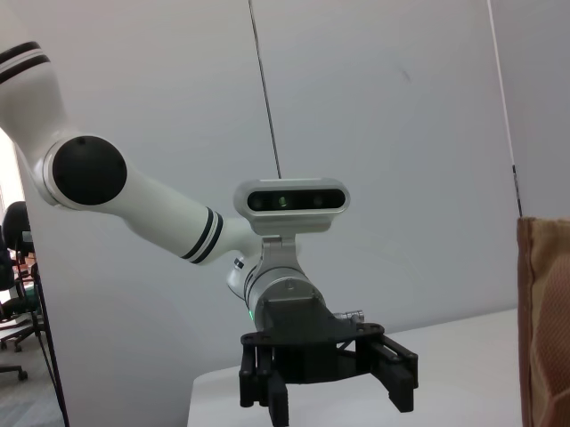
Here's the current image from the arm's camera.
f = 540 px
The spot at pixel x=343, y=275 appears at a camera distance of 899mm.
The spot at pixel x=394, y=40 has a depth from the camera of 897mm.
The camera depth at the spot at pixel x=414, y=127 is 908mm.
The depth of the spot at pixel x=480, y=302 is 933mm.
